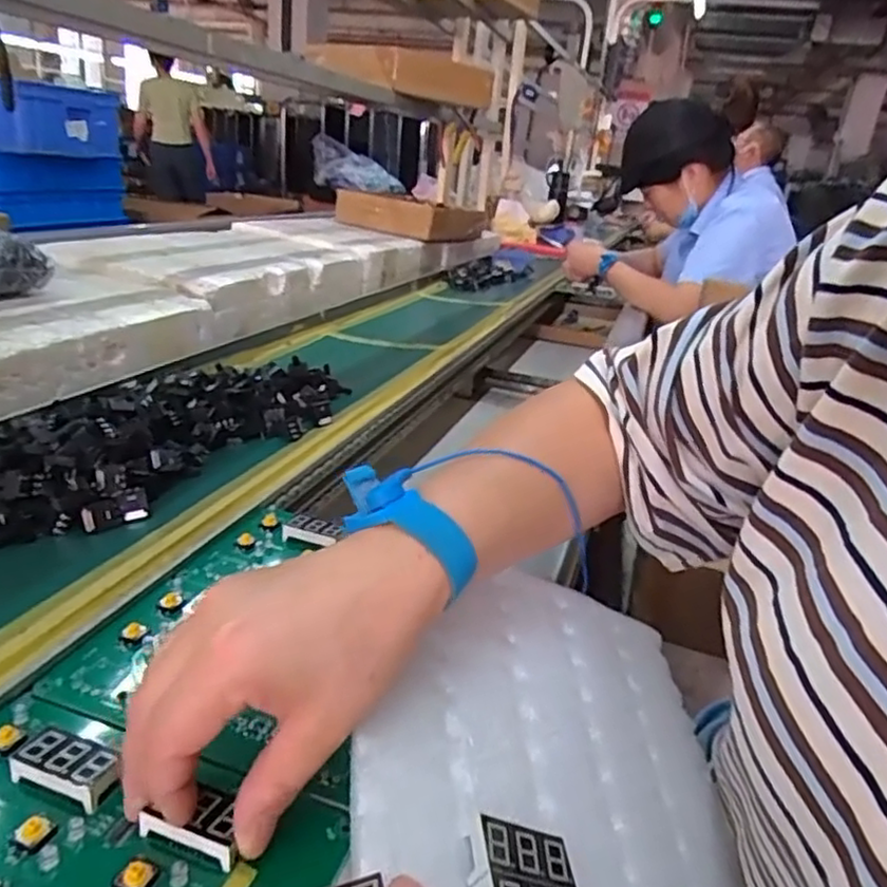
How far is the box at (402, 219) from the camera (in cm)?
167.8
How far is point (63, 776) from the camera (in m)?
0.269
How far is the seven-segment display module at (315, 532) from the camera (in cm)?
45.7
